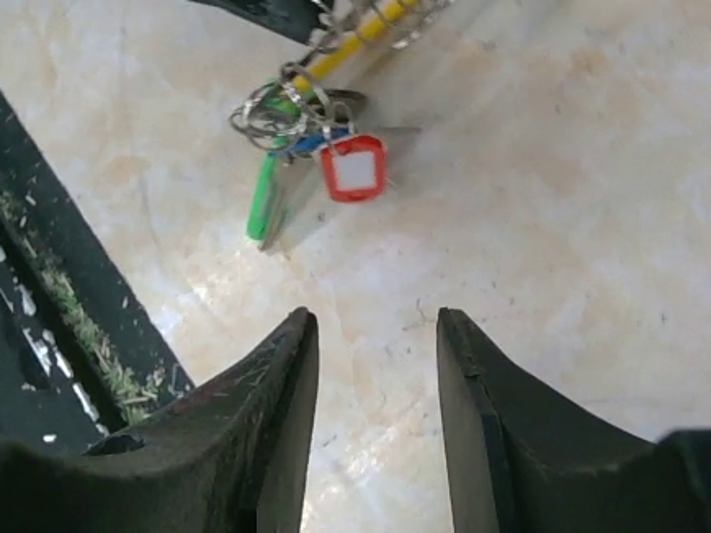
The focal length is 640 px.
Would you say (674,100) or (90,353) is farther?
(90,353)

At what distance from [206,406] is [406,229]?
0.176m

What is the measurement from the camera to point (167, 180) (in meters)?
0.297

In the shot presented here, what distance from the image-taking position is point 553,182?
0.244 meters

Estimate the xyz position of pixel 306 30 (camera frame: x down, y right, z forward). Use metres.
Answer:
(-0.066, -0.014, 0.178)

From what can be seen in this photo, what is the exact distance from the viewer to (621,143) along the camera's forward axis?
0.782 ft

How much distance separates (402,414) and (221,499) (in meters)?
0.188

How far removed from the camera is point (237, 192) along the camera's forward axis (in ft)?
0.935

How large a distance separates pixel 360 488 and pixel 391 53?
0.588ft

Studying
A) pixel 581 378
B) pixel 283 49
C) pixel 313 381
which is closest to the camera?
pixel 313 381

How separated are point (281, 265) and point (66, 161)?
5.12 inches

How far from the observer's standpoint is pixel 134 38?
320 millimetres

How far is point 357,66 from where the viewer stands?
27.9cm

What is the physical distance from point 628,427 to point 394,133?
145mm

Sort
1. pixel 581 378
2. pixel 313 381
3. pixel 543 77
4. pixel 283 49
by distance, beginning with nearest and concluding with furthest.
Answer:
pixel 313 381
pixel 581 378
pixel 543 77
pixel 283 49

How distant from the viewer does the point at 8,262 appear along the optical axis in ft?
1.030

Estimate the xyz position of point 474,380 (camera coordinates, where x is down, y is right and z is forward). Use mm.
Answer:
(17, 18, 98)

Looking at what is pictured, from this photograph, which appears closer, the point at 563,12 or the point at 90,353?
the point at 563,12

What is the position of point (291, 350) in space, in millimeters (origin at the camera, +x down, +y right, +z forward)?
(15, -11, 113)

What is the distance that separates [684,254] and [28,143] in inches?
12.62

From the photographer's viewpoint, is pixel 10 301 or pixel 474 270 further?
pixel 10 301

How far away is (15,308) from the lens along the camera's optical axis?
305 millimetres

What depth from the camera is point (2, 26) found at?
1.148 ft
